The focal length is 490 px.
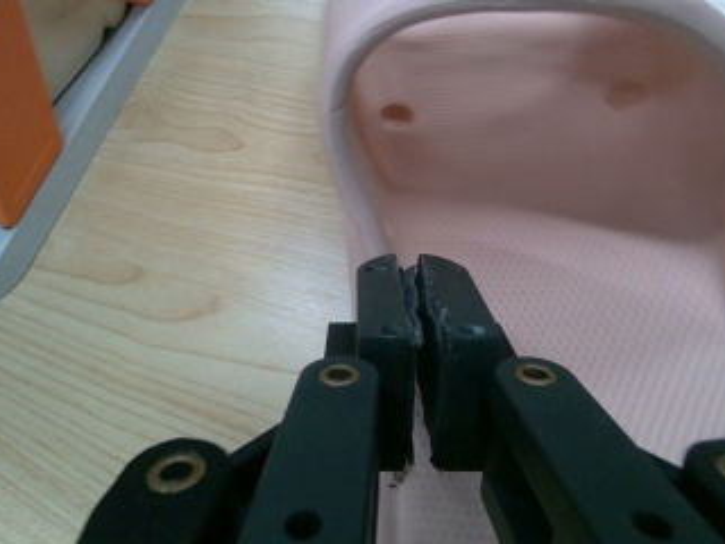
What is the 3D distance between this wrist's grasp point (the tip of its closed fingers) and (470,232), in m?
0.05

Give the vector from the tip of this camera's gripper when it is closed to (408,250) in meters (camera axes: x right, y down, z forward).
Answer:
(0.004, -0.013, 0.039)

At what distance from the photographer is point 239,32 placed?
0.683 feet

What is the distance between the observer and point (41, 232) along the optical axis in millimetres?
185

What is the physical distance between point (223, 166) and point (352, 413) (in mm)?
141

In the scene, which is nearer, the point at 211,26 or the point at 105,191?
the point at 105,191

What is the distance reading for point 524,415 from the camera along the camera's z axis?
0.207 feet

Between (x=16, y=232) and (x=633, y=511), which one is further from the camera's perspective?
(x=16, y=232)

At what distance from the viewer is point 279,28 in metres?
0.20

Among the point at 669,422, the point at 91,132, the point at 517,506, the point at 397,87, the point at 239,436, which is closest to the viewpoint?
the point at 517,506

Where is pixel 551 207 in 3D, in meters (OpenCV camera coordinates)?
(0.056, -0.019, 0.145)

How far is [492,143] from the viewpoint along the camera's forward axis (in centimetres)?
15.9

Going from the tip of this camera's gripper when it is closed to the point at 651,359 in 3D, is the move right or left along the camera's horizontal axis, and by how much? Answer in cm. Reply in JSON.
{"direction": "right", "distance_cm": 5.4}

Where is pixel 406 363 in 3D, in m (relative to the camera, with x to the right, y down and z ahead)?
(0.007, 0.014, 0.077)

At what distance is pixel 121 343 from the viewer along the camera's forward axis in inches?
6.47

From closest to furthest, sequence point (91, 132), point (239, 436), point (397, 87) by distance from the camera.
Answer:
point (239, 436)
point (397, 87)
point (91, 132)

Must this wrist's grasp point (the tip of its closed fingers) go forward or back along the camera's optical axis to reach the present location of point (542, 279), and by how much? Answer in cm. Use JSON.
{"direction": "forward", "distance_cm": 1.9}

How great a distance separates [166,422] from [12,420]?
2.22 inches

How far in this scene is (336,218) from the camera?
164 millimetres

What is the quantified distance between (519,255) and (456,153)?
43mm

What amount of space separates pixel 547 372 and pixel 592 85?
4.70 inches

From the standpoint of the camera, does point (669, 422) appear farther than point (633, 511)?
Yes

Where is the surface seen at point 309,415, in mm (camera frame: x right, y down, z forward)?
(-7, 19, 64)

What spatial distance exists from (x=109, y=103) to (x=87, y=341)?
9.8 centimetres

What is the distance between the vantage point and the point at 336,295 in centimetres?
15.4

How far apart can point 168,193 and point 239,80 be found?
0.06 m

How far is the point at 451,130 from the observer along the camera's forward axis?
0.535 ft
